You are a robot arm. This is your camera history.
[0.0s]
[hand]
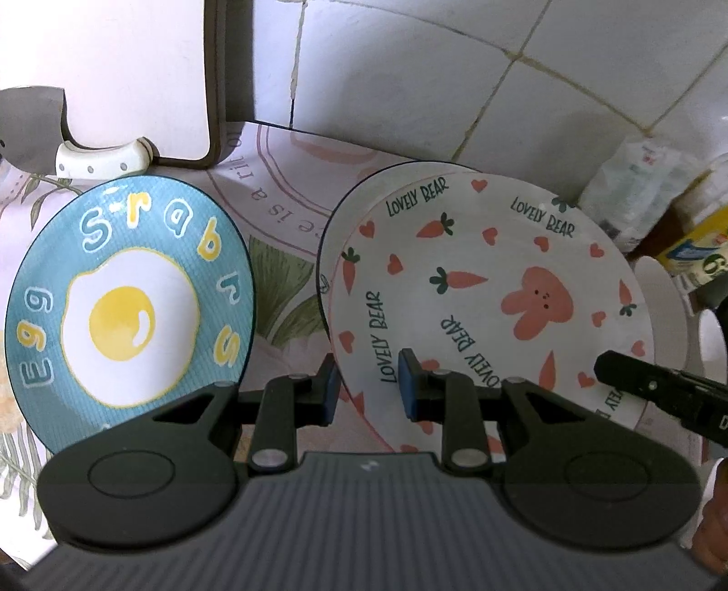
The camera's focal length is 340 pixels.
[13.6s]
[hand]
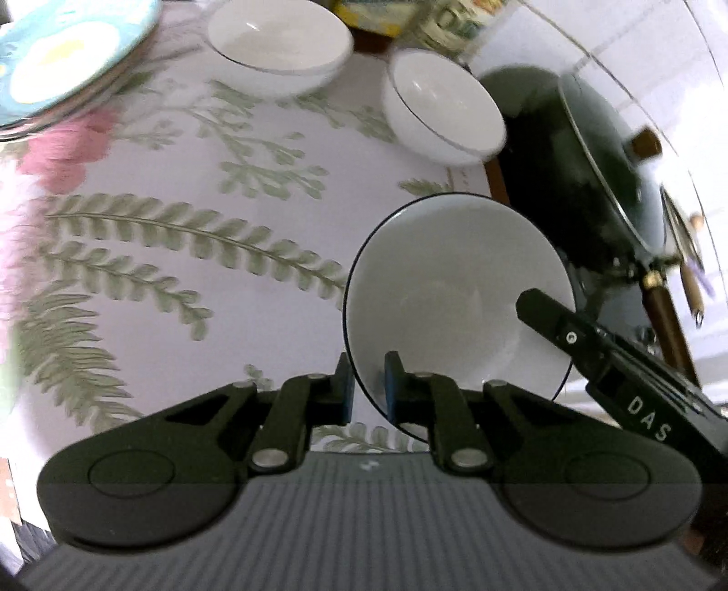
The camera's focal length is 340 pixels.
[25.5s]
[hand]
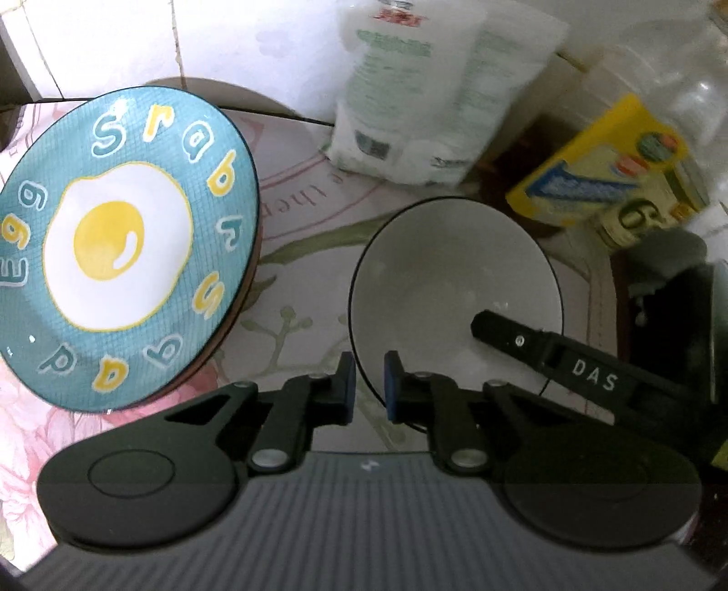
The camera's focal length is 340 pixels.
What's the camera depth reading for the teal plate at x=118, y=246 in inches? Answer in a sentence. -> It's 6.6 inches away.
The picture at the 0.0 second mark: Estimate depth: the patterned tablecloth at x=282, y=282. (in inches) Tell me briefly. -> Roughly 8.3 inches from the viewpoint.
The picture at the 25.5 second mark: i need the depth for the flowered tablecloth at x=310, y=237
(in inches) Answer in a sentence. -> I'd estimate 8.9 inches.
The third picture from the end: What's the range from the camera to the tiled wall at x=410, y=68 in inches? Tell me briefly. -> Looks like 8.3 inches.
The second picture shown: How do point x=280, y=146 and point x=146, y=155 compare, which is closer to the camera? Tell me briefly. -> Closer: point x=146, y=155
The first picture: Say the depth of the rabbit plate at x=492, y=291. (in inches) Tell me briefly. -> 7.4 inches, roughly.
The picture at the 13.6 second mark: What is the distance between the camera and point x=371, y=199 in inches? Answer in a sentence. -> That's 10.4 inches.
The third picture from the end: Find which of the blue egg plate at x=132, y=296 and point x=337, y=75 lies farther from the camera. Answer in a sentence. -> It's point x=337, y=75.
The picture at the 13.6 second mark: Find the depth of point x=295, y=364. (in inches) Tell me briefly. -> Somewhere near 8.2 inches.
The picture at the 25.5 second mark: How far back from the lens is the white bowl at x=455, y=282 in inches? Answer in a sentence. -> It's about 7.9 inches away.
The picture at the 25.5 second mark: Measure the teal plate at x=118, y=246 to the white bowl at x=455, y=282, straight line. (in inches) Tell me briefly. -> 8.3 inches
